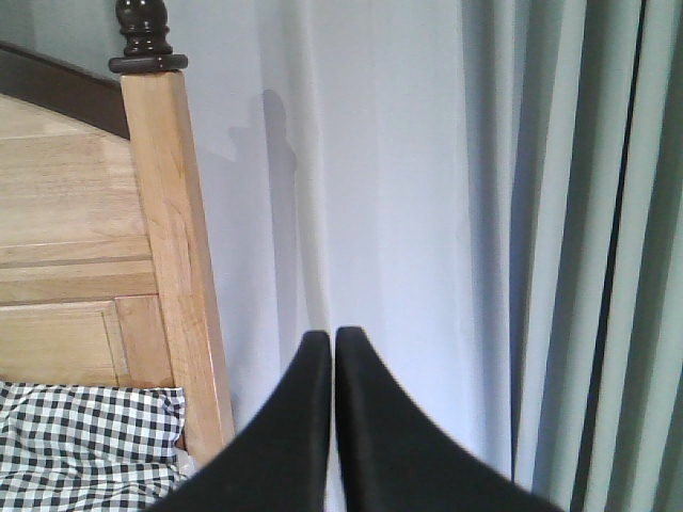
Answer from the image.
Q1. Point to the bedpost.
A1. (176, 267)

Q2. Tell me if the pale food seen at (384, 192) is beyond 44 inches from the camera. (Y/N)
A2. Not in view

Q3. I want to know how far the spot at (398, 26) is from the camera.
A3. 30.8 inches

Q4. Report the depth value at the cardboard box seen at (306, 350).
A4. Cardboard box not visible

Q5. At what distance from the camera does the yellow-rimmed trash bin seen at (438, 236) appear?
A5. No yellow-rimmed trash bin in view

